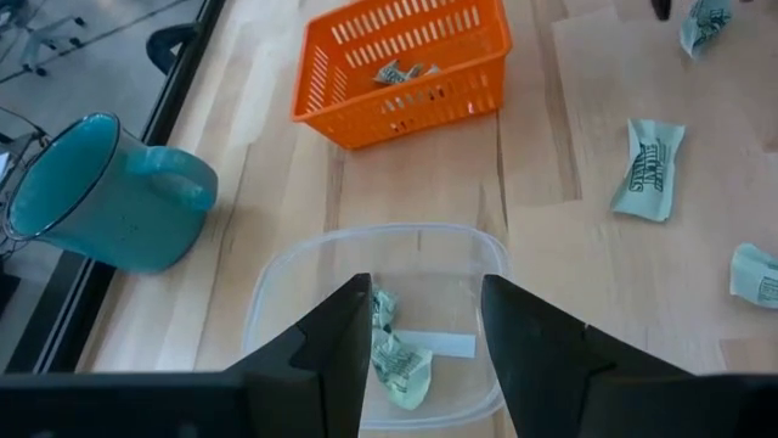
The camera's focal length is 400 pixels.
In the camera image, which way does the gripper travel when it goes straight from the pale green-and-white packet at <644, 194> over to the teal cup at <112, 200>: right or left? Left.
Which side should I shove the teal cup at <112, 200> from, left or right, so it slides out of the frame across the more distant side edge? Left.
For someone behind the camera facing the same way, is the pale green-and-white packet at <644, 194> on their right-hand side? Yes.
